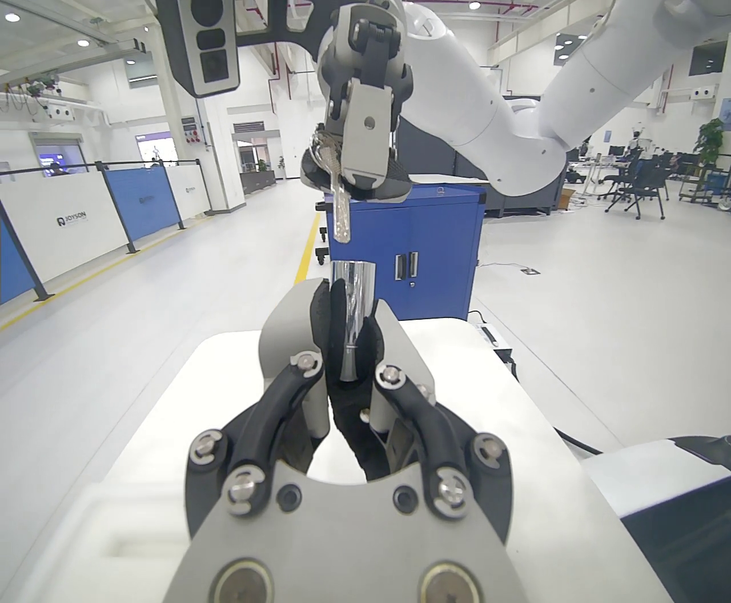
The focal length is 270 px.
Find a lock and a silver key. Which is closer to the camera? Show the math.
Lock: pixel (352, 309), depth ≈ 10.8 cm
Silver key: pixel (342, 209), depth ≈ 12.9 cm
Depths: 10.8 < 12.9
Closer to the camera: lock
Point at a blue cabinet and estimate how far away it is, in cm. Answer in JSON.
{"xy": [433, 251], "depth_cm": 112.0}
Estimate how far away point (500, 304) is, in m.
1.973
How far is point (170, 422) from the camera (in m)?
0.405
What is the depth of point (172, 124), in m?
4.761
